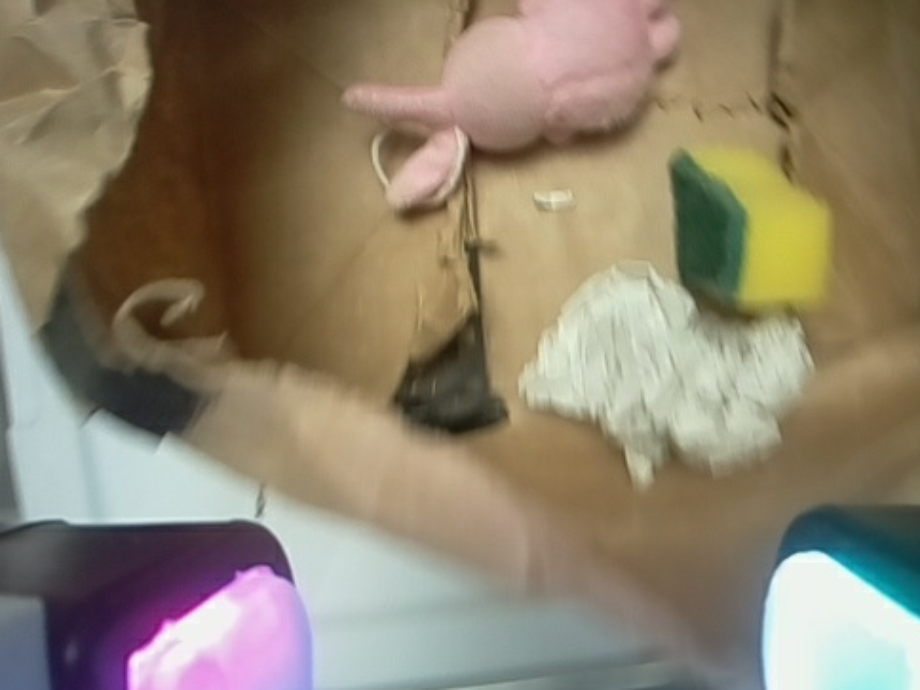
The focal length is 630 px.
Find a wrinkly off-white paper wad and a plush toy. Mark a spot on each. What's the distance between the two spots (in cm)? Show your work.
Wrinkly off-white paper wad: at (668, 367), depth ≈ 15.7 cm
Plush toy: at (552, 71), depth ≈ 17.3 cm
Difference in the image plane ≈ 8.7 cm
Depth difference = 17.3 - 15.7 = 1.6 cm
Straight-line distance = √(difference in the image plane² + depth difference²) = √(8.7² + 1.6²) = 8.8 cm
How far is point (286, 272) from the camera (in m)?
0.206
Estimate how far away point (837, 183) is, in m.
0.207
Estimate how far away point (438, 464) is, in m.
0.091
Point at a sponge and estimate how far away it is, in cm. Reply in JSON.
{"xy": [753, 229], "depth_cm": 15.3}
